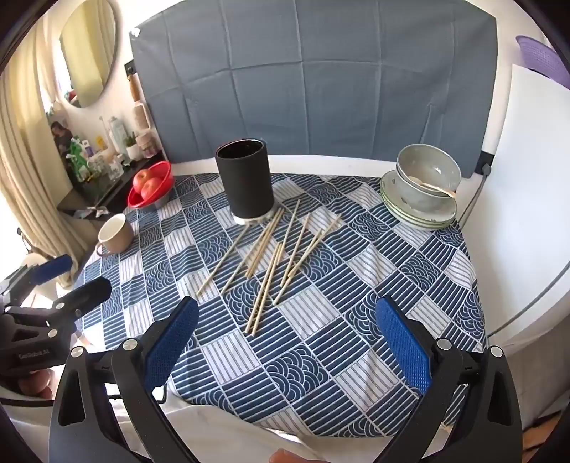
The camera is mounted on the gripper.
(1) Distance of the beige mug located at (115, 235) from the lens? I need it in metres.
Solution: About 0.429 m
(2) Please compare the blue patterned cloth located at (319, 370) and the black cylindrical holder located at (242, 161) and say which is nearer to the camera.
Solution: The blue patterned cloth
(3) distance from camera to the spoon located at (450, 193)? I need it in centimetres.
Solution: About 31.2 cm
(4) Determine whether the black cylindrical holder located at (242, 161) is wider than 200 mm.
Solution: No
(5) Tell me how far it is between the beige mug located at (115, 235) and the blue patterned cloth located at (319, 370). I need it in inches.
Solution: About 21.0 in
